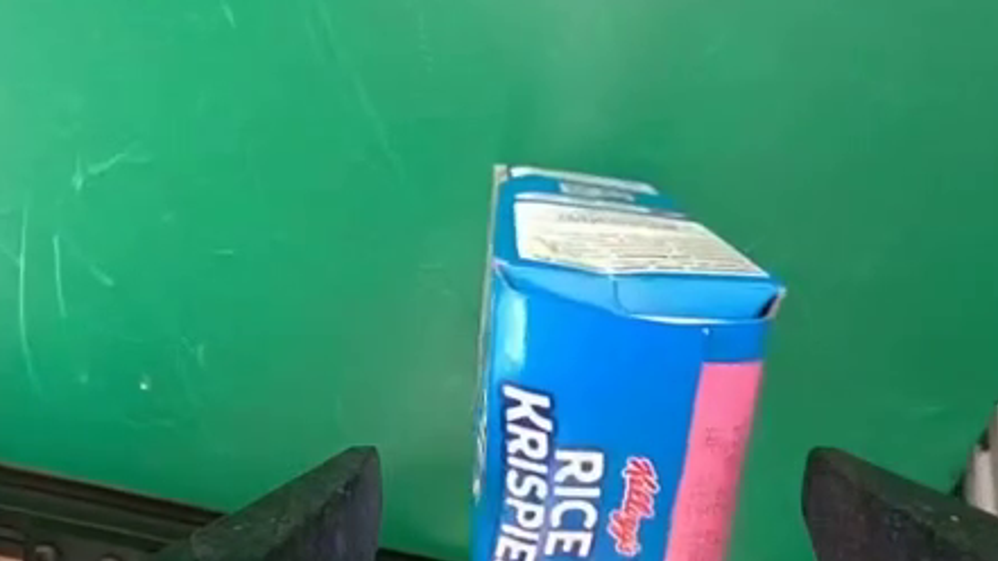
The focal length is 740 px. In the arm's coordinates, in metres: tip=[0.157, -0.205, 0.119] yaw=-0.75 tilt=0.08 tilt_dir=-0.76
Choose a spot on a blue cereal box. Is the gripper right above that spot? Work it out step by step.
Blue cereal box: at (616, 426)
Spot straight below the gripper: (596, 478)
Gap right in the image ≈ 0.001 m
Gap up in the image ≈ 0.012 m
Image right, in the arm's axes = (cos(yaw), sin(yaw)) = (cos(-0.75), sin(-0.75)) = (0.732, -0.682)
Image up, in the arm's axes = (-sin(yaw), cos(yaw)) = (0.682, 0.732)
Move = gap right × image right + gap up × image up = 0.001 × (0.732, -0.682) + 0.012 × (0.682, 0.732) = (0.009, 0.008) m
Target = tip + move = (0.157, -0.205) + (0.009, 0.008) = (0.166, -0.197) m
Distance to move = √(0.009² + 0.008²) = 0.012 m
Lined up (within 0.02 m)? 0.012 < 0.02, so yes
